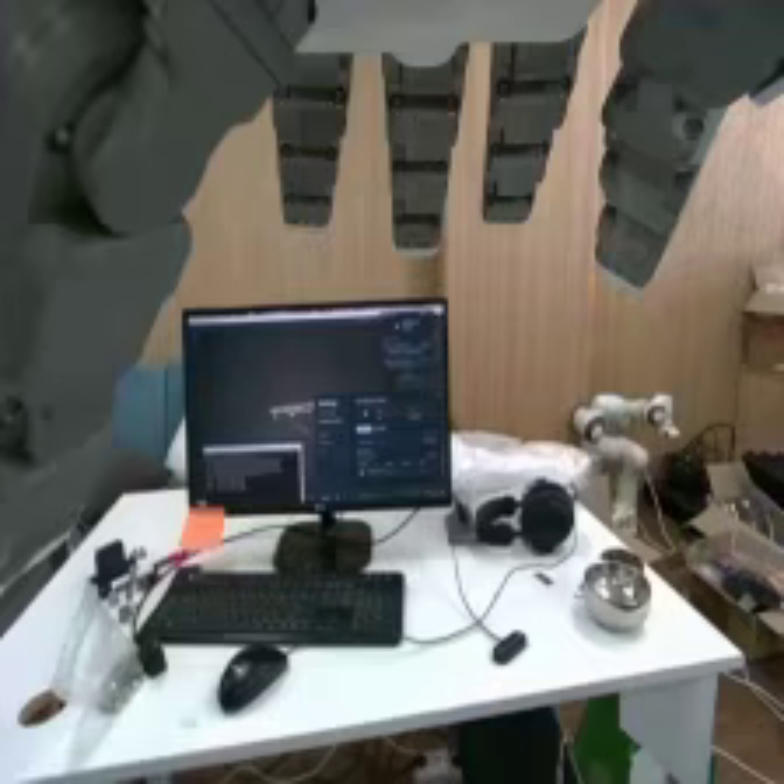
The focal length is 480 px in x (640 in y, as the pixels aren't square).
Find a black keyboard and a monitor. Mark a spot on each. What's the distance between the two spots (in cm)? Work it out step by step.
Black keyboard: pixel (201, 607), depth ≈ 84.9 cm
Monitor: pixel (323, 411), depth ≈ 99.2 cm
Offset in the image plane ≈ 32.5 cm
Depth offset = 99.2 - 84.9 = 14.3 cm
Straight-line distance = √(offset in the image plane² + depth offset²) = √(32.5² + 14.3²) = 35.5 cm
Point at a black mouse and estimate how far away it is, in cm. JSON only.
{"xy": [253, 666], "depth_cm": 69.3}
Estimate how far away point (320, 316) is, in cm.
98.9
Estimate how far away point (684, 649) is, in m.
0.756
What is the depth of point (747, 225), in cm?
303.0
